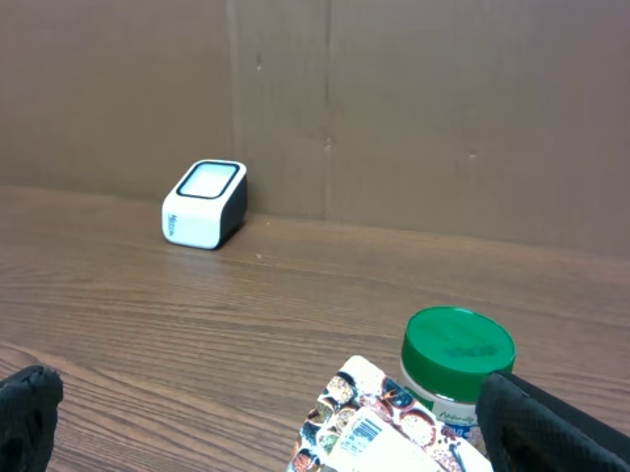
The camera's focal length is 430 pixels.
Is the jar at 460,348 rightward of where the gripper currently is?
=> yes
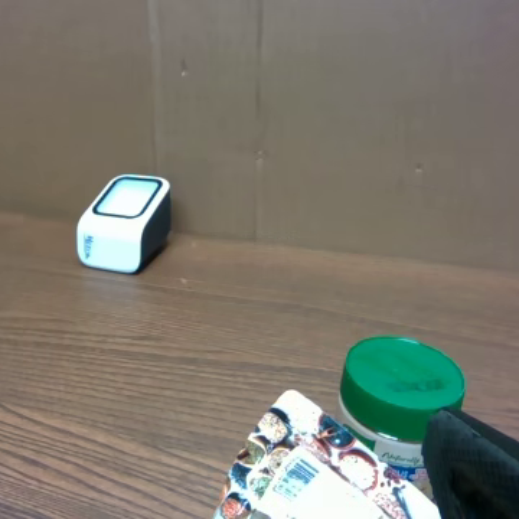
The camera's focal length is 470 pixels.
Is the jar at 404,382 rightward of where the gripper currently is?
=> yes
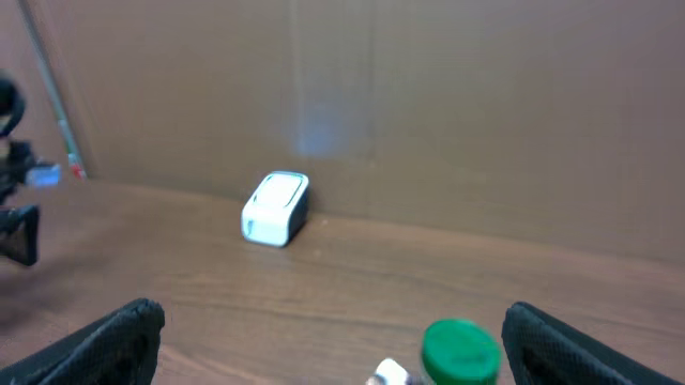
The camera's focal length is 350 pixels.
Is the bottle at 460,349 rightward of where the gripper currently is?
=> yes
